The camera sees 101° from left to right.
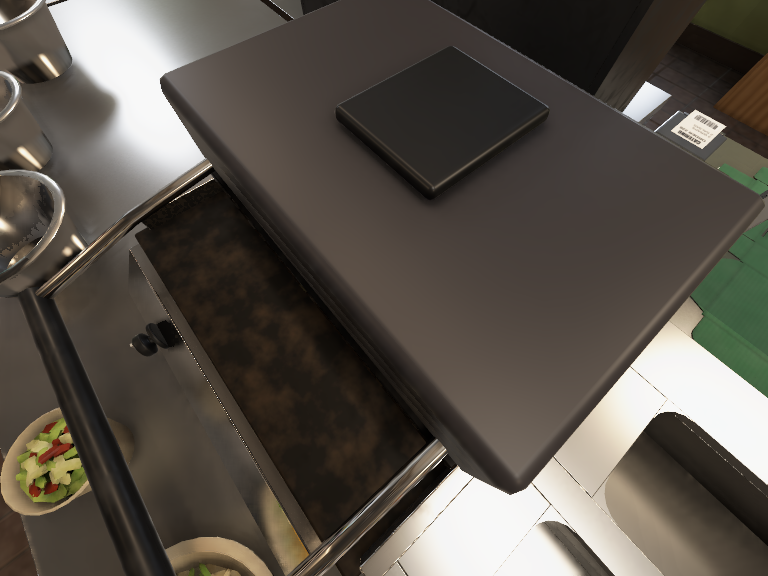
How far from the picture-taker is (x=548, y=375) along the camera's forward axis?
18.3 cm

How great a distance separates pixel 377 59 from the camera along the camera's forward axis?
0.308 m

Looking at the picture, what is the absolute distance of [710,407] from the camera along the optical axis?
1.502 feet

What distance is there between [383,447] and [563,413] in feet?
0.589

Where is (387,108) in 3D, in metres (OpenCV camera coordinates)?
(0.003, -0.146, 0.256)

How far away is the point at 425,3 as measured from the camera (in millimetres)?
351

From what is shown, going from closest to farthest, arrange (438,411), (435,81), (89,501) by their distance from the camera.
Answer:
1. (438,411)
2. (435,81)
3. (89,501)

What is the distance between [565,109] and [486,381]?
0.833 ft

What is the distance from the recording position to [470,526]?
1.305 feet

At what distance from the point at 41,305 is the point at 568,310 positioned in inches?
19.61

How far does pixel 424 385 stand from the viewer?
183mm

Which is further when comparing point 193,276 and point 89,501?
point 89,501

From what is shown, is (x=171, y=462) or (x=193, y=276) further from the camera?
(x=171, y=462)

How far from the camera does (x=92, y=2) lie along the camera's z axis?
91.1cm

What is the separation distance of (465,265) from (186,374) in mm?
365

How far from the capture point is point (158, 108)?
72.2 centimetres

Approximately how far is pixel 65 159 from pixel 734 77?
3.697m

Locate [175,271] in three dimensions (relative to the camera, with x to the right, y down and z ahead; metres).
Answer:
(-0.249, -0.020, 0.376)

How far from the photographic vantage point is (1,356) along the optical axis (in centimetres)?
48.5

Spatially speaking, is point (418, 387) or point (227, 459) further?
point (227, 459)

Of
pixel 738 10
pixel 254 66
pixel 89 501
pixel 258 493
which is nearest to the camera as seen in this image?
pixel 254 66

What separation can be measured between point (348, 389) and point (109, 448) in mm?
216

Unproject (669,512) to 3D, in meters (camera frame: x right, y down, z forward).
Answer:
(0.452, 0.355, 0.499)
